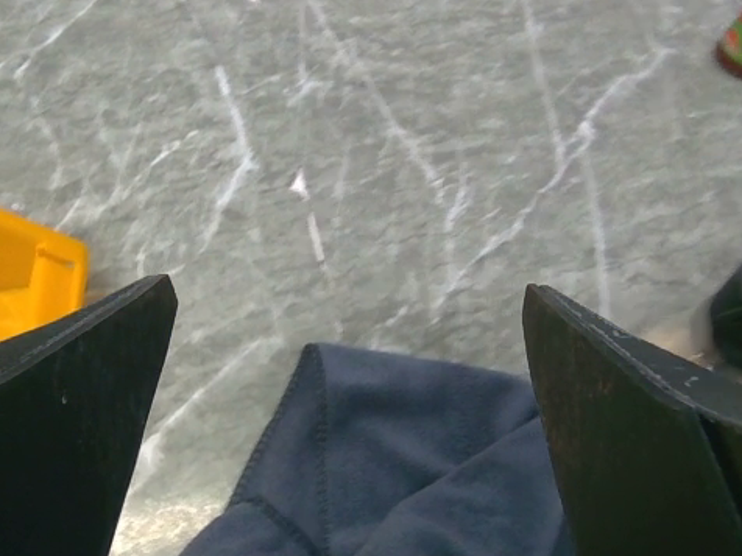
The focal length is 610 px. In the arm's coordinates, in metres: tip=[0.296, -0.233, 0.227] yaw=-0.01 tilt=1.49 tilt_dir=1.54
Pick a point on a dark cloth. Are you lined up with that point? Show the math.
Dark cloth: pixel (406, 483)
Going straight down, the gripper lands at: (297, 476)
Gap right in the image ≈ 0.056 m
Gap up in the image ≈ -0.001 m
Image right, in the arm's axes = (cos(yaw), sin(yaw)) = (cos(-0.01), sin(-0.01)) = (1.000, -0.010)
Image up, in the arm's axes = (-sin(yaw), cos(yaw)) = (0.010, 1.000)
Move = gap right × image right + gap up × image up = 0.056 × (1.000, -0.010) + (-0.001) × (0.010, 1.000) = (0.056, -0.002) m
Target = tip + move = (0.296, -0.233) + (0.056, -0.002) = (0.352, -0.235) m
Length of the move = √(0.056² + (-0.002)²) = 0.056 m
Lined up (within 0.02 m)? 0.056 ≥ 0.02, so no
